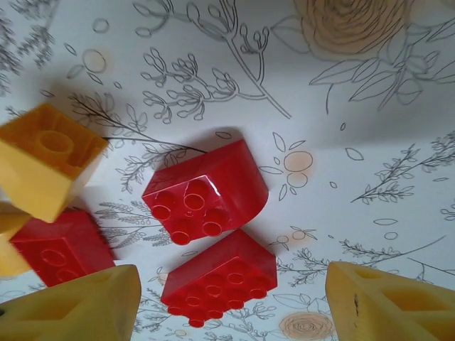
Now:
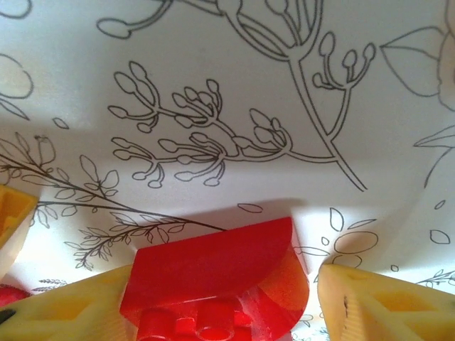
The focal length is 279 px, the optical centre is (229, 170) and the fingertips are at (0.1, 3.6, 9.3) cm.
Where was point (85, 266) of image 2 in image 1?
[127, 190]
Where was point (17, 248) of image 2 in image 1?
[87, 175]
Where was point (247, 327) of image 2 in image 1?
[218, 208]
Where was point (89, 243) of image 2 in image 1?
[130, 169]
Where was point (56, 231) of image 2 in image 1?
[111, 160]
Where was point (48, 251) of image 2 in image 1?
[106, 176]
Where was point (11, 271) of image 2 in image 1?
[81, 194]
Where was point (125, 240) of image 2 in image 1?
[151, 165]
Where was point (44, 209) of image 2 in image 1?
[105, 143]
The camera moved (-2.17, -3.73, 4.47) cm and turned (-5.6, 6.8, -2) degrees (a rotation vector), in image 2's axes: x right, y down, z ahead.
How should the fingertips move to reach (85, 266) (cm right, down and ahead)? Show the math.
In image 1: (127, 190)
Lens distortion: small
Without the rotation = (127, 190) rotated by (5.6, -6.8, 2) degrees = (88, 159)
Shift in y = 159 - 266 = -107 px
Pixels from centre = 159 - 170 = -11 px
Depth = (focal length · move down - pixels from centre · move ahead) / shift = (279 · (-3.73) - (-11) · 4.47) / (-107) = (-1040.67 - (-49.17)) / (-107) = -991.5 / (-107) = 9.3 cm
Right of the camera = (x - centre x) · depth / focal length = (85 - 229) · 9.3 / 279 = -4.8 cm
Down from the camera = (y - centre y) · depth / focal length = (266 - 170) · 9.3 / 279 = 3.2 cm
From the fingertips = (right, down, depth) - fingertips = (-4.8, 3.2, 9.3) - (0.1, 3.6, 9.3) = (-4.9, -0.4, 0.0) cm
Between the fingers? maybe
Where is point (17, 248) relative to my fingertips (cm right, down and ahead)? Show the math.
In image 1: (87, 175)
Lens distortion: small
Without the rotation = (87, 175) rotated by (5.6, -6.8, 2) degrees = (42, 141)
Shift in y = 141 - 248 = -107 px
Pixels from centre = 141 - 170 = -29 px
Depth = (focal length · move down - pixels from centre · move ahead) / shift = (279 · (-3.73) - (-29) · 4.47) / (-107) = (-1040.67 - (-129.63)) / (-107) = -911.04 / (-107) = 8.5 cm
Right of the camera = (x - centre x) · depth / focal length = (17 - 229) · 8.5 / 279 = -6.5 cm
Down from the camera = (y - centre y) · depth / focal length = (248 - 170) · 8.5 / 279 = 2.4 cm
From the fingertips = (right, down, depth) - fingertips = (-6.5, 2.4, 8.5) - (0.1, 3.6, 9.3) = (-6.6, -1.2, -0.8) cm
Between the fingers? no
